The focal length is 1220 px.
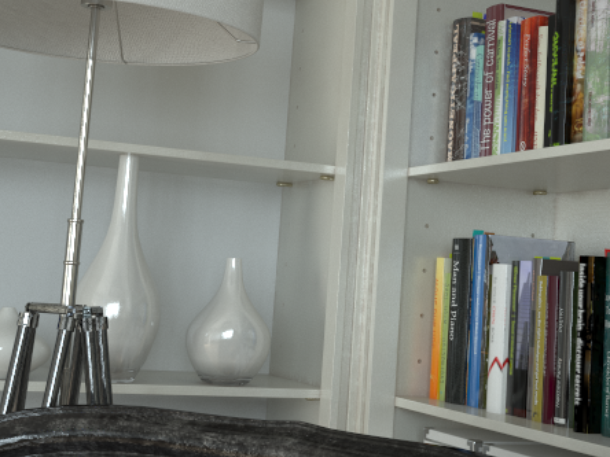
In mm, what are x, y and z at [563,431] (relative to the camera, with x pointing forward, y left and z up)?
(1763, -371, -290)

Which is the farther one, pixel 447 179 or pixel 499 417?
pixel 447 179

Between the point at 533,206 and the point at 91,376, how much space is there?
110cm

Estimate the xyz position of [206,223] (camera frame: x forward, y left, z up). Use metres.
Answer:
(2.51, 0.20, 0.01)

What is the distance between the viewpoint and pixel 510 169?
1973mm

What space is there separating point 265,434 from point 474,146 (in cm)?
100

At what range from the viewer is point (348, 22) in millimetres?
2257

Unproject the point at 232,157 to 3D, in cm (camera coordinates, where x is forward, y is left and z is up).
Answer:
(219, 13, 13)

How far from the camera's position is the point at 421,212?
224 cm

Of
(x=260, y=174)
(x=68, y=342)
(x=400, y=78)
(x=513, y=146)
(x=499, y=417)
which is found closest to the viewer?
(x=68, y=342)

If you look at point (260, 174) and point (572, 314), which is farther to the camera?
point (260, 174)

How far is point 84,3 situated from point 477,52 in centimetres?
86

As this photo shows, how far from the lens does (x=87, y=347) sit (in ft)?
4.92

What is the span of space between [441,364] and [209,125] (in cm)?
72

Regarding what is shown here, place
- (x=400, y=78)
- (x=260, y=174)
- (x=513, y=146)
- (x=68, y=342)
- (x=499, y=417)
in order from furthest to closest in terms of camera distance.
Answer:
(x=260, y=174), (x=400, y=78), (x=513, y=146), (x=499, y=417), (x=68, y=342)

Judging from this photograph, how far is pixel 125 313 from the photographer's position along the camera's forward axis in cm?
208

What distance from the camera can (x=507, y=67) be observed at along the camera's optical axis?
206cm

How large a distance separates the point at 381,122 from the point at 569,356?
61 cm

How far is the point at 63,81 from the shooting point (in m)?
2.41

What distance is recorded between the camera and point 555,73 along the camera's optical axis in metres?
1.90

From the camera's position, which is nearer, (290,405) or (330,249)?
(330,249)

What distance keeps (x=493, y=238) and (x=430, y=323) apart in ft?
0.82

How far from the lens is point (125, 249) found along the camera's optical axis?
213 centimetres
